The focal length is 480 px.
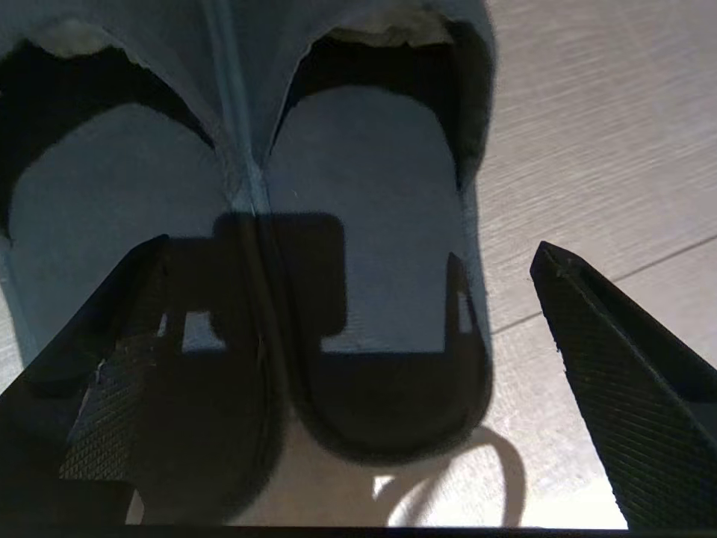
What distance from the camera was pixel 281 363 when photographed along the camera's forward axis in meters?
0.172

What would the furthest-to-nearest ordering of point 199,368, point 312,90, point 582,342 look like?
point 312,90
point 199,368
point 582,342

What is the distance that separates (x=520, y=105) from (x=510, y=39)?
0.112 ft

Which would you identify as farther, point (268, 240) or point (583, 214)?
point (583, 214)

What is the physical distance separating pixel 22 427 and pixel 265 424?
109 millimetres

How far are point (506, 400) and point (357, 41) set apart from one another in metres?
0.158

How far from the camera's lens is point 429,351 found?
18.5cm

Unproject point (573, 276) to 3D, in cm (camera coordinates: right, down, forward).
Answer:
(4.7, 0.2, 11.0)

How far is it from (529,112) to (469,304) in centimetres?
9.7

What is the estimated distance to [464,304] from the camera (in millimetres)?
196

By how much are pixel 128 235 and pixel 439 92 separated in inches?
5.47

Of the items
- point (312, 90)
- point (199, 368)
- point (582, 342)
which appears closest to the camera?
point (582, 342)

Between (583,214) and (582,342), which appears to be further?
(583,214)

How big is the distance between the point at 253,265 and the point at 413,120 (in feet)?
0.299

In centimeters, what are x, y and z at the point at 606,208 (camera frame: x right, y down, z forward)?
(11.2, -2.8, 22.7)

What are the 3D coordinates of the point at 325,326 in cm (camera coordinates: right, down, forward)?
(-1.3, 2.1, 17.8)

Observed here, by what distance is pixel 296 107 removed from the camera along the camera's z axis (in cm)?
19.4

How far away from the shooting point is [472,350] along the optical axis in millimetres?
192

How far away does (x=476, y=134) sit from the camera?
0.198 metres

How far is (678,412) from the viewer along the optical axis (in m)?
0.079

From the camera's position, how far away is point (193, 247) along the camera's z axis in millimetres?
172

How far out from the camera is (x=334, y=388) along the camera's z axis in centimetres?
17.4

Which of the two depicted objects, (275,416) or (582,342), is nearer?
(582,342)
